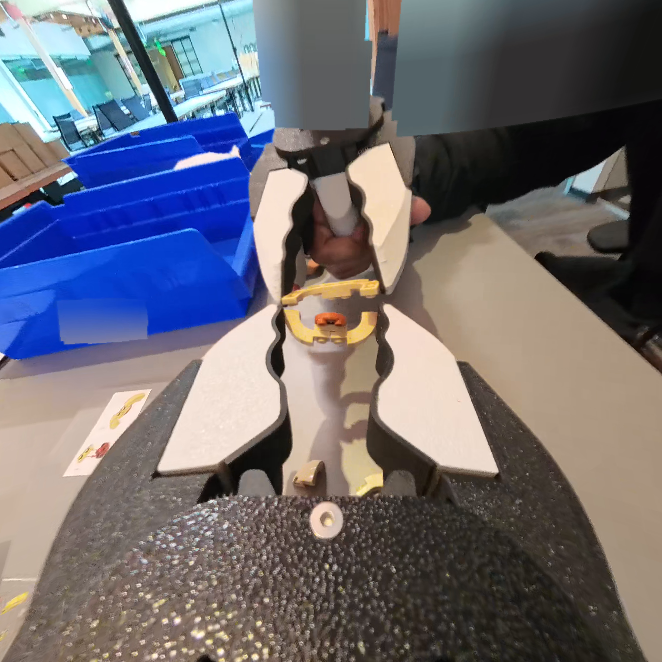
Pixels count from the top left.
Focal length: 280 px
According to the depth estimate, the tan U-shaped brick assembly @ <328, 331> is 134 mm from the camera.
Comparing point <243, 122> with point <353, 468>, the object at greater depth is point <243, 122>.
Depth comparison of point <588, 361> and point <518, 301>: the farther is point <518, 301>.
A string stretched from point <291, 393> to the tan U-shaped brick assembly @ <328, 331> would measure 97 mm.
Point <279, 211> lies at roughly 158 mm from the camera.
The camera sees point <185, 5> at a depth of 4265 mm.
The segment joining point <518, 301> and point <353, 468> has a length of 195 mm.
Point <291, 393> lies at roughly 213 mm from the camera.
